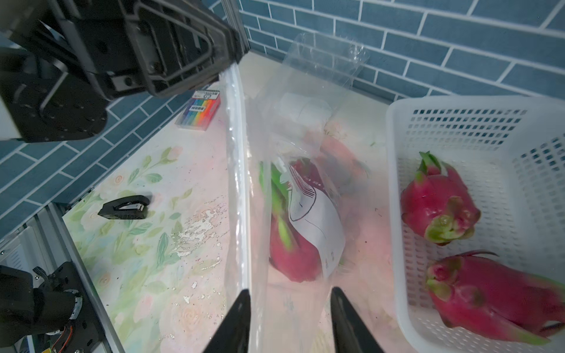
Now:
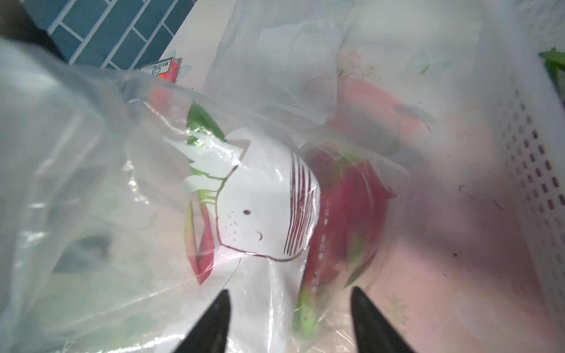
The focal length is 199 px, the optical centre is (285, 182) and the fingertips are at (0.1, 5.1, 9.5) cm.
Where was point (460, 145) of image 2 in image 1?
[379, 188]
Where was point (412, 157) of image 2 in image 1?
[356, 189]
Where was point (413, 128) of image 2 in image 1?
[360, 174]
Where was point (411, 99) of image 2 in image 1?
[362, 158]
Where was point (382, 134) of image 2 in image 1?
[343, 174]
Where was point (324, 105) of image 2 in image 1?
[313, 149]
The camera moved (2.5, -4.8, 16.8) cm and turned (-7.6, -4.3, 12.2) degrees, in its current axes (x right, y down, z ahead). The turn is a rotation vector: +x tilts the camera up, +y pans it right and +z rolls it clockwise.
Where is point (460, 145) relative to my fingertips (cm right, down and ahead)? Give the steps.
Match in image 1: (379, 188)
Lens distortion: small
Without the rotation = (379, 188) rotated by (7.6, 4.3, -12.2) degrees = (395, 139)
Disparity in x = 395 − 460 = -65 px
Pixels from centre = 395 − 285 = 110 px
Depth = (focal length × move right − pixels from centre × move ahead) / disparity = (199 × 2.5 − 110 × 16.8) / (-65) = (497.5 − 1848) / (-65) = -1350.5 / (-65) = 20.8 cm
Right of the camera ≈ 18.3 cm
Down from the camera ≈ -3.7 cm
Offset = (right, down, depth) − fingertips = (18.3, -3.7, 20.8) − (0.1, 5.1, 9.5) = (18.2, -8.8, 11.3) cm
Would the fingertips close on that exact spot? no
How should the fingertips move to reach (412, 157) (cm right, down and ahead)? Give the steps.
Match in image 1: (356, 189)
Lens distortion: small
Without the rotation = (356, 189) rotated by (7.6, 4.3, -12.2) degrees = (371, 145)
Disparity in x = 371 − 412 = -41 px
Pixels from centre = 371 − 285 = 86 px
Depth = (focal length × move right − pixels from centre × move ahead) / disparity = (199 × 2.5 − 86 × 16.8) / (-41) = (497.5 − 1444.8) / (-41) = -947.3 / (-41) = 23.1 cm
Right of the camera ≈ 14.8 cm
Down from the camera ≈ -2.7 cm
Offset = (right, down, depth) − fingertips = (14.8, -2.7, 23.1) − (0.1, 5.1, 9.5) = (14.7, -7.8, 13.6) cm
Would the fingertips close on that exact spot? no
